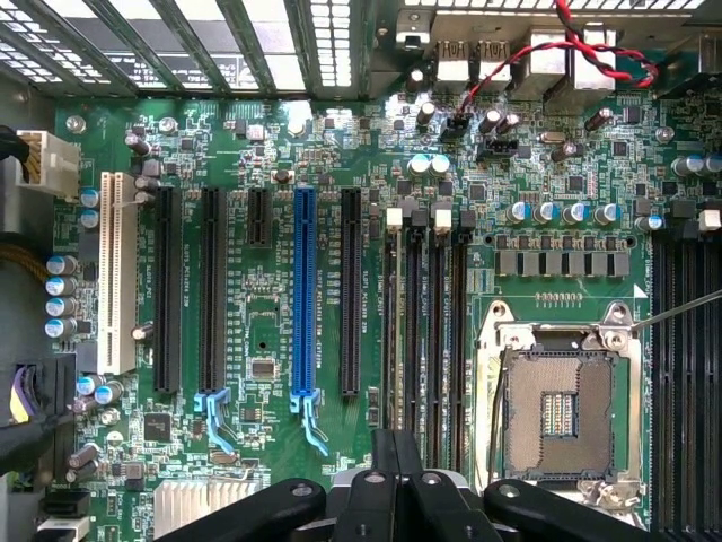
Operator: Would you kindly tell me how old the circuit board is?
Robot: I'm sorry, but I can't tell its age from the photo.
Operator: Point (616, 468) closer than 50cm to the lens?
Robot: Yep.
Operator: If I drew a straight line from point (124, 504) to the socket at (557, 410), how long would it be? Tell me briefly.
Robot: About 20cm, straight-line.
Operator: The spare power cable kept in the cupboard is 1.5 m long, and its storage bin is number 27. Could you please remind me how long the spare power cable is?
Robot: It is 1.5 m long.
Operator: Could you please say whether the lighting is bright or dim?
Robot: It is bright.
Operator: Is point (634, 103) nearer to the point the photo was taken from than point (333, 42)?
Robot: Nope.
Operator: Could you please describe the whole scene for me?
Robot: The photo looks down on a green computer circuit board mounted inside a metal case, with long expansion slots on the left and a processor socket on the right. Small cylindrical capacitors and other components are spread across the board, and red and black wires run near the top. A black gripper reaches in from the bottom edge.
